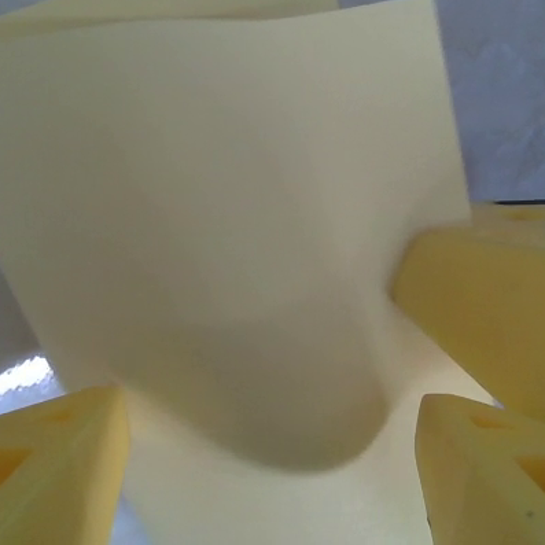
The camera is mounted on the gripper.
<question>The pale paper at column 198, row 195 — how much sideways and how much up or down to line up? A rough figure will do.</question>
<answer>The horizontal and vertical correction to target the pale paper at column 198, row 195 is 1 cm left and 3 cm up.</answer>
